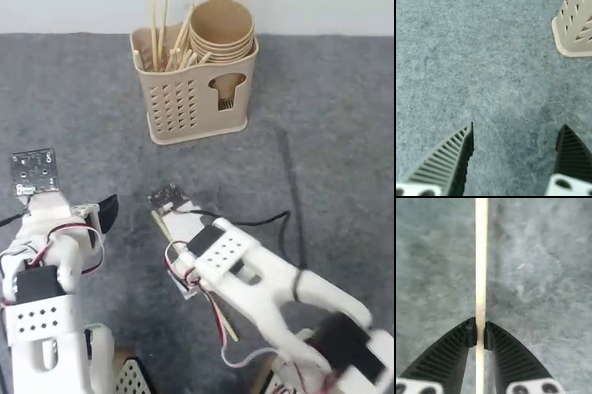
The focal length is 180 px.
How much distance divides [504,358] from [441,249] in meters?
0.075

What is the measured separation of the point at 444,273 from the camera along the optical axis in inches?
4.75

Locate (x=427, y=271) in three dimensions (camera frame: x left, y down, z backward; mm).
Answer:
(44, -16, -120)

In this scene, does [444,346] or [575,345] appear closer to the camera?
[444,346]

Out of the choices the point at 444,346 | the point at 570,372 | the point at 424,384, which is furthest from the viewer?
the point at 570,372

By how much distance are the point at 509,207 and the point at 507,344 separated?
77mm

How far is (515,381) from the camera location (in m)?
0.082

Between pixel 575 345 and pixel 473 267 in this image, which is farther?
pixel 575 345

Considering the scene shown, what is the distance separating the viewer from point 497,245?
0.370 feet

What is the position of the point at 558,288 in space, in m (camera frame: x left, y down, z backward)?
(-0.043, -0.005, -0.123)

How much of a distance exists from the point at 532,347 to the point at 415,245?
10.9 cm

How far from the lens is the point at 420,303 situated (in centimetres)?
12.9

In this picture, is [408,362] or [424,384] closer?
[424,384]

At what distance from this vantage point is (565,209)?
0.342 ft

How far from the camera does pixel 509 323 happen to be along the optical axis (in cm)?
13.4

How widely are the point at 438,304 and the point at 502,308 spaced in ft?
0.149

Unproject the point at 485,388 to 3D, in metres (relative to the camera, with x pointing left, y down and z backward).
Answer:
(0.007, 0.080, -0.159)

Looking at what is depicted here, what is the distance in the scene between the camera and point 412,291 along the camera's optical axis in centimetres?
12.6

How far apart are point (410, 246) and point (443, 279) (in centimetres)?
2.8

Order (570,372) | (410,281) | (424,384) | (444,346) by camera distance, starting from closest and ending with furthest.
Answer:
1. (424,384)
2. (444,346)
3. (410,281)
4. (570,372)

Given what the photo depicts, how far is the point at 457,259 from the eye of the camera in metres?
0.117

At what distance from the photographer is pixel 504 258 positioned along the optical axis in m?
0.116

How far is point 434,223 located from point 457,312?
0.197ft
